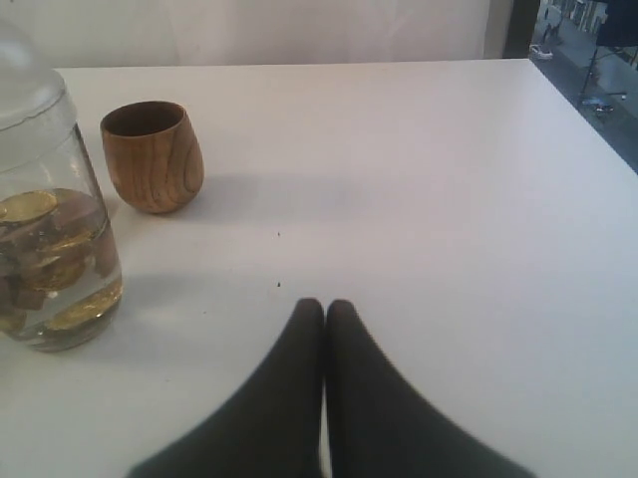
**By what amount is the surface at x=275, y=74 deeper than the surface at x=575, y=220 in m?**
0.314 m

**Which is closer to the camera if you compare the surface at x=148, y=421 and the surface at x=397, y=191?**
the surface at x=148, y=421

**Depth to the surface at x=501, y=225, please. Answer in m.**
0.406 m

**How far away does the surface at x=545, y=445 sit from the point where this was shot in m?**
0.254 m

